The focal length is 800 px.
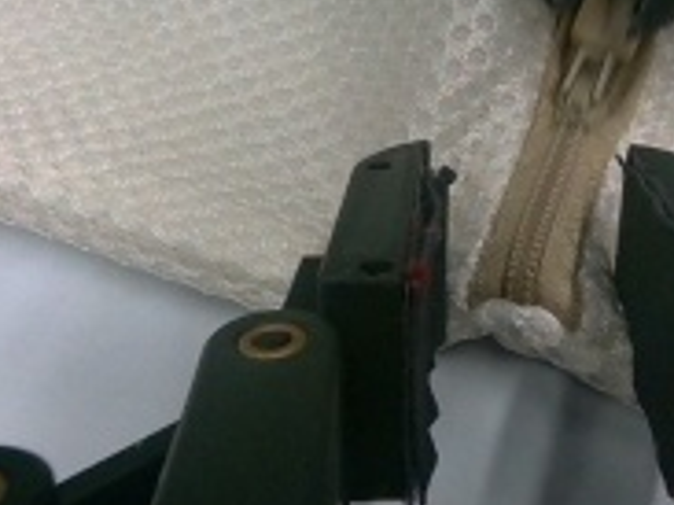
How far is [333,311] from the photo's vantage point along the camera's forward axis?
7.3 centimetres

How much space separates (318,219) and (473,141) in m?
0.022

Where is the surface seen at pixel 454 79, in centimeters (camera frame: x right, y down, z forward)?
(1.5, -2.2, 10.1)

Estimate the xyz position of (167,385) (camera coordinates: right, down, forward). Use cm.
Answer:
(-2.3, 1.8, 11.6)

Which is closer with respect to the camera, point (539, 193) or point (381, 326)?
point (381, 326)

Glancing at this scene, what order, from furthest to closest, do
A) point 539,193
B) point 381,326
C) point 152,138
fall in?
1. point 152,138
2. point 539,193
3. point 381,326

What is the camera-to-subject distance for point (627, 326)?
0.284ft

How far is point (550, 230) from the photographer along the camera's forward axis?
0.092m

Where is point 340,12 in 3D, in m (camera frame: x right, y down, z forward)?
(0.001, -0.036, 0.120)

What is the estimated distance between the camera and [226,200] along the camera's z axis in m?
0.107

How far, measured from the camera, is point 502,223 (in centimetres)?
9.3

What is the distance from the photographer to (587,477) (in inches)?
3.99

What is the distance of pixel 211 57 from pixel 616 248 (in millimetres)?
66

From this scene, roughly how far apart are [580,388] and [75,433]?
6.8 cm

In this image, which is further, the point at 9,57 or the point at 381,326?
the point at 9,57

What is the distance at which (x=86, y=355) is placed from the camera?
12.0 centimetres

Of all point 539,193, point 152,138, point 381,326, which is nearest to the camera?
point 381,326

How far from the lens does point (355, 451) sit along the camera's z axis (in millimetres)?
76

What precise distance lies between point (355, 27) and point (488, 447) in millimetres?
62

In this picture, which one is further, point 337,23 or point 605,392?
point 337,23

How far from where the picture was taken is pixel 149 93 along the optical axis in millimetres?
119

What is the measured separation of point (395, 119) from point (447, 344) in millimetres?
30

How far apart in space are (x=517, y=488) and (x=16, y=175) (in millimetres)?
77
